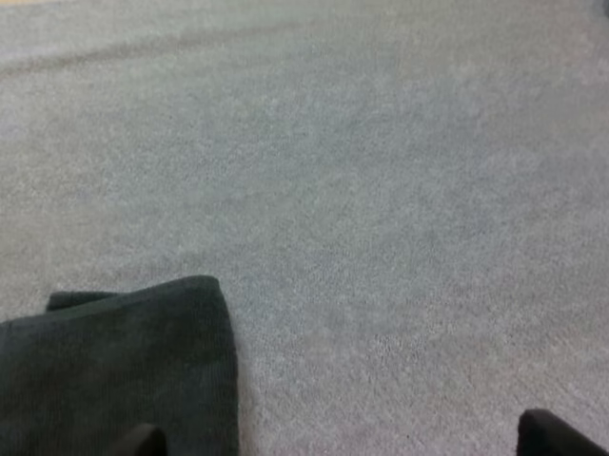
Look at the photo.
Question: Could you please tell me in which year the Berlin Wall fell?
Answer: The Berlin Wall fell in 1989.

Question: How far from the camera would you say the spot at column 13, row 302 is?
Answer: 0.303m

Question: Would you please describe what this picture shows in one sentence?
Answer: A dark folded cloth lies at the lower left on a light grey, fabric-like surface, with dark gripper tips visible at the bottom edge.

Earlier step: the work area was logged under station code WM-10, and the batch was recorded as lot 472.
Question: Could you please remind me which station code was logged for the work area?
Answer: WM-10

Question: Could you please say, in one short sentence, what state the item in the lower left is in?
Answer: It is folded.

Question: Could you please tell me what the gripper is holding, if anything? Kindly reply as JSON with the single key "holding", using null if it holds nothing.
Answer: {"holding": null}

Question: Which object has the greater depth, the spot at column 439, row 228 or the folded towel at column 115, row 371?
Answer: the spot at column 439, row 228

